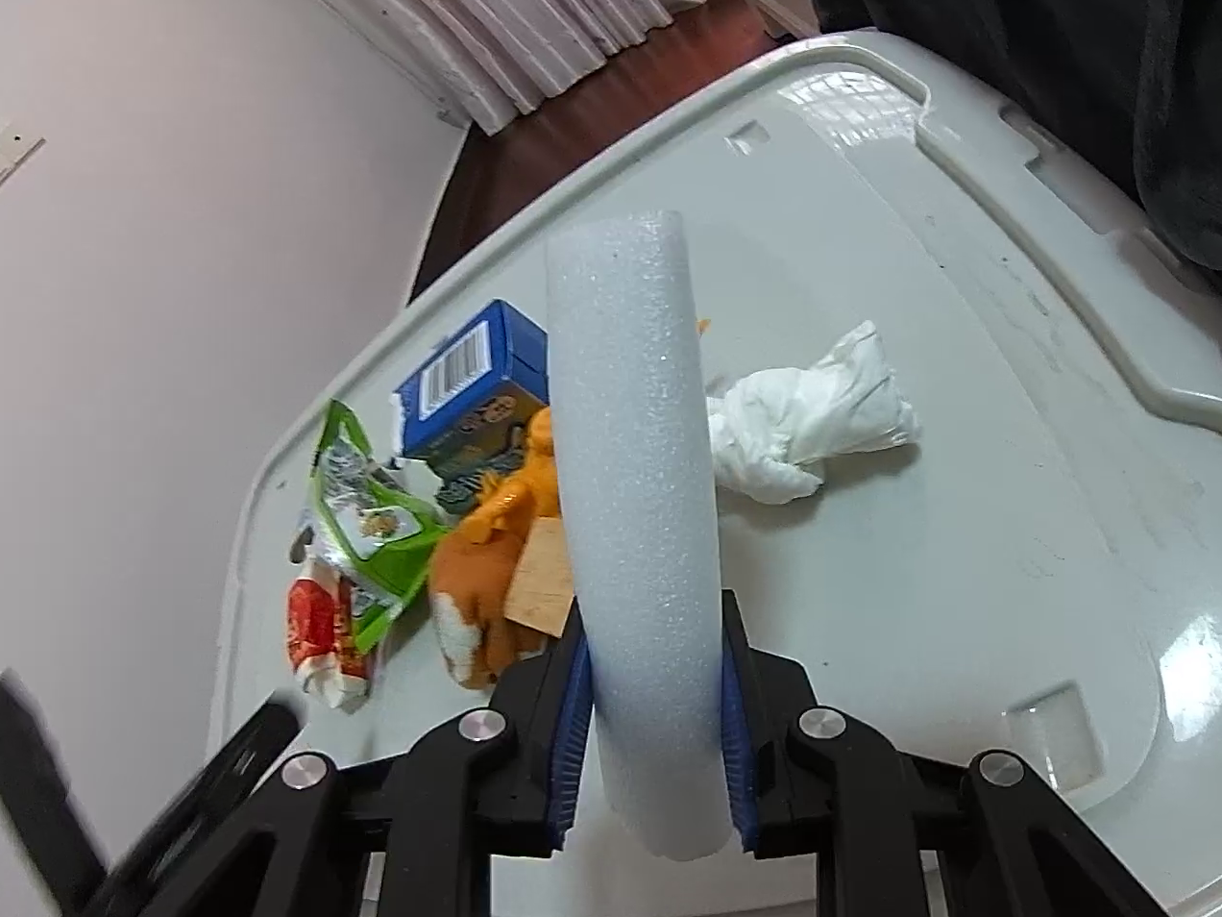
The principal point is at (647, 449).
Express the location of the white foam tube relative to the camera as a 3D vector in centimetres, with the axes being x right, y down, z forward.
-0.3, 0.1, 9.5
